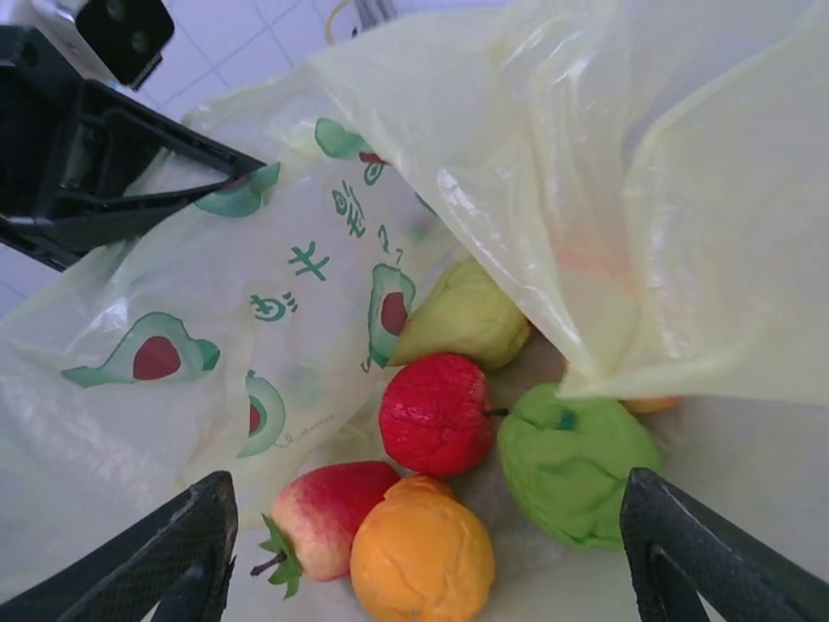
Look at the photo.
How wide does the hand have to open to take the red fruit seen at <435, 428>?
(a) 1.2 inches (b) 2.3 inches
(b) 2.3 inches
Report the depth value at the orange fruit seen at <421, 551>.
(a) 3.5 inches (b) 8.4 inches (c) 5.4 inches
(b) 8.4 inches
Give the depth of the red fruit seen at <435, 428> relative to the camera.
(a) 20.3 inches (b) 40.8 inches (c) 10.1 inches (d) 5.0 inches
(c) 10.1 inches
